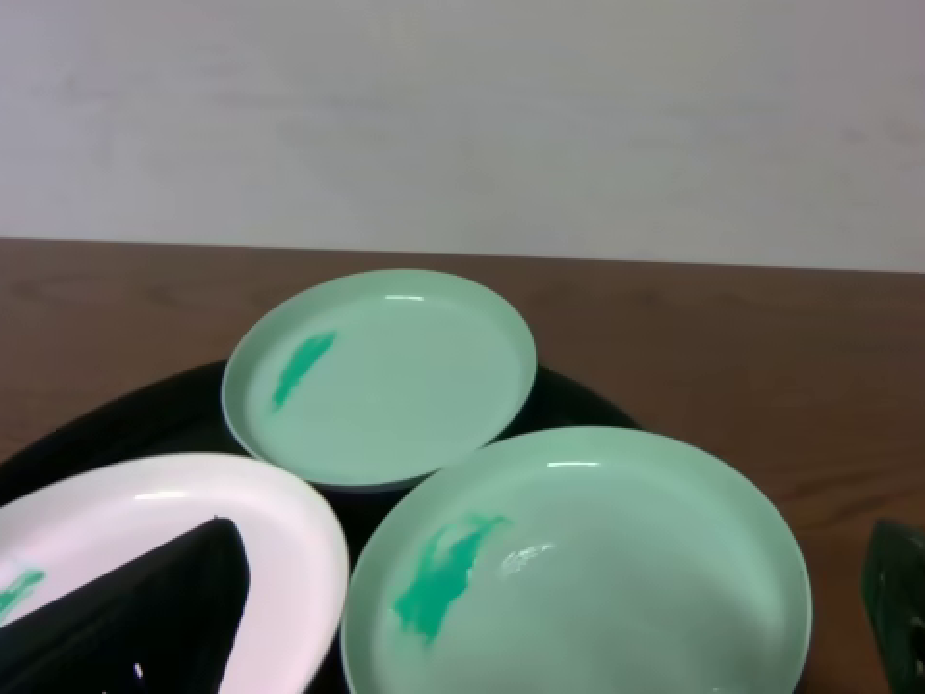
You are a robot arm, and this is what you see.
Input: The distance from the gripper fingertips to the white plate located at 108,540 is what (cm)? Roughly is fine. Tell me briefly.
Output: Roughly 29 cm.
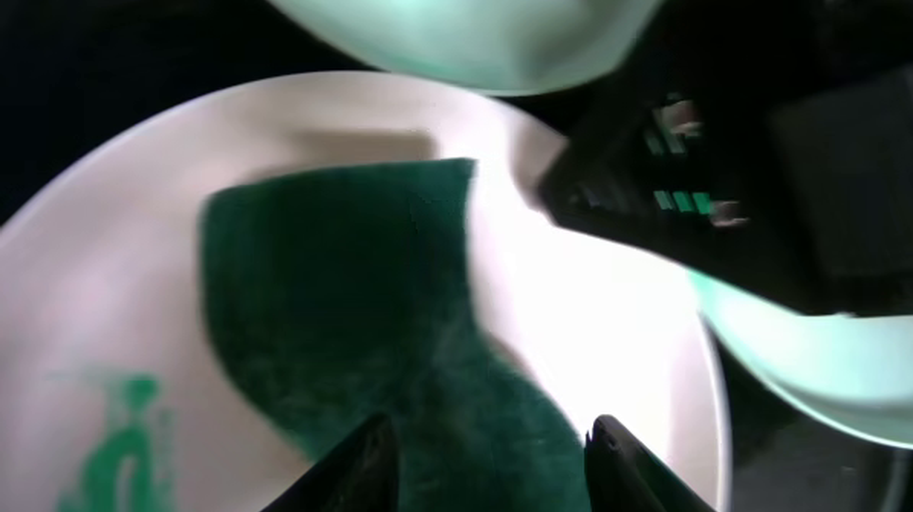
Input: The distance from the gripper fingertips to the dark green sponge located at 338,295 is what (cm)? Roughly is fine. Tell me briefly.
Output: Roughly 5 cm.
